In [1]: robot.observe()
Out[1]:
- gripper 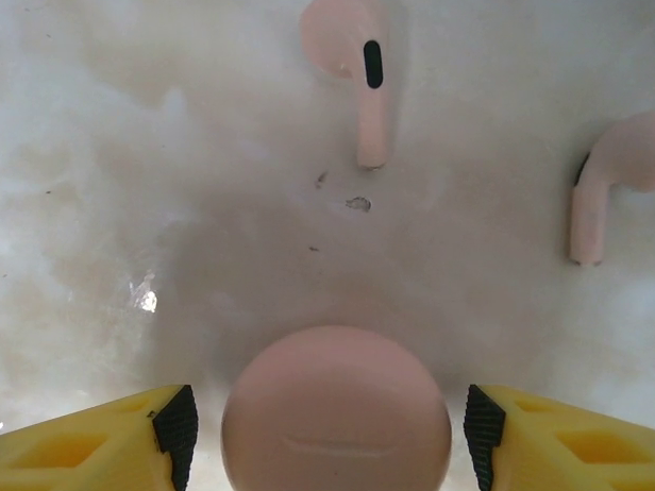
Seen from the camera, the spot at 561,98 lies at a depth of 9 centimeters.
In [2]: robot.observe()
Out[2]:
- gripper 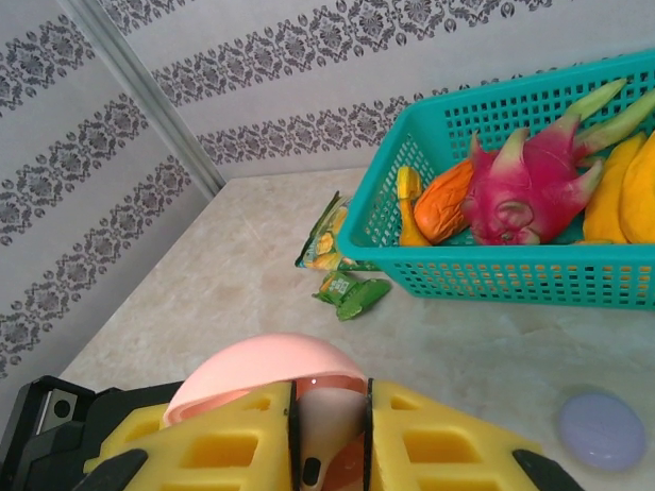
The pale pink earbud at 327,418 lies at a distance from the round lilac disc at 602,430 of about 27 centimeters.
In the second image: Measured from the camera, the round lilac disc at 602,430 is 27 centimeters away.
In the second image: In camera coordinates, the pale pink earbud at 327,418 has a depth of 8 centimeters.
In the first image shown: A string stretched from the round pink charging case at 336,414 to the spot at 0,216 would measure 9 centimeters.
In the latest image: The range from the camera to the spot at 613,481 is 26 centimeters.
